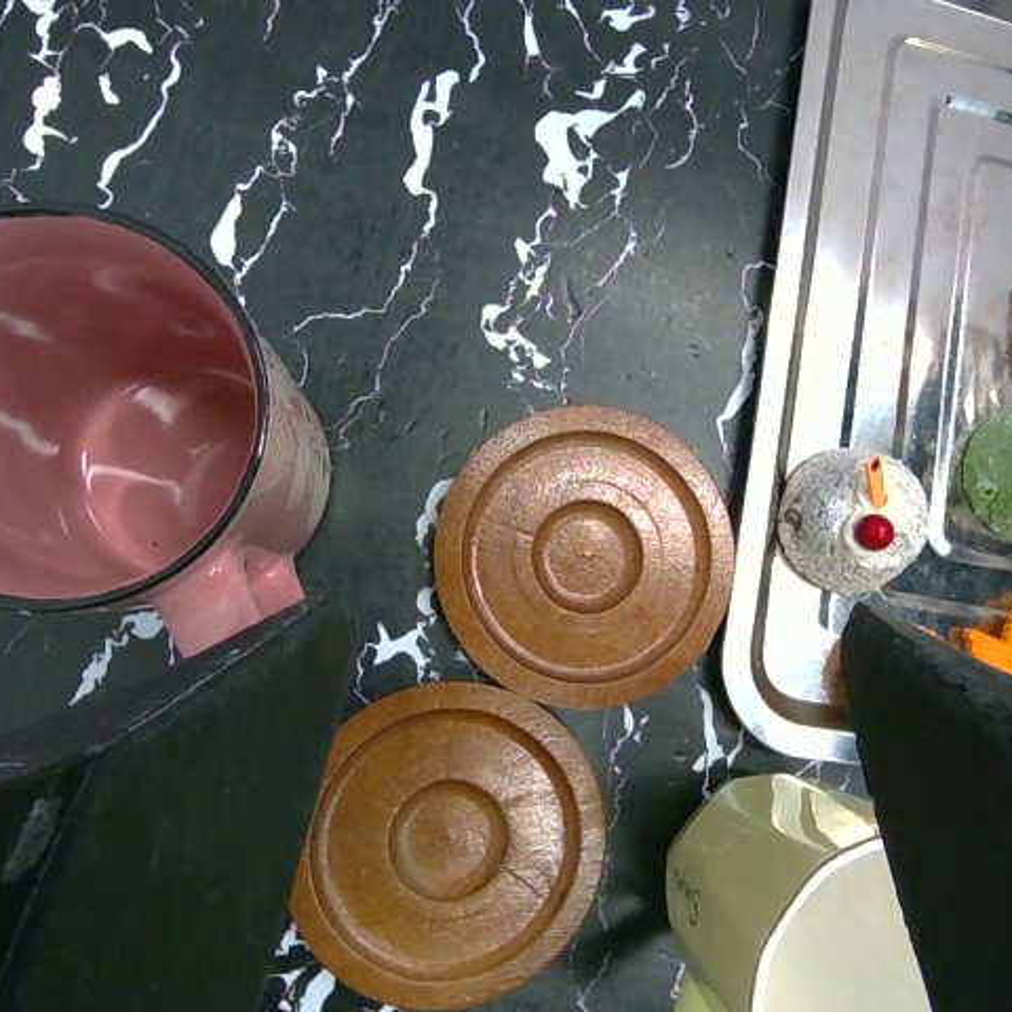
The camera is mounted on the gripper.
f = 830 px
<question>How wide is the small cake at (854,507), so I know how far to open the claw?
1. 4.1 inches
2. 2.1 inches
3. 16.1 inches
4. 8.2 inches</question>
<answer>2.</answer>
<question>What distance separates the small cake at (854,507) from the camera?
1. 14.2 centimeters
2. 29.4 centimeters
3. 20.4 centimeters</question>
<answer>2.</answer>
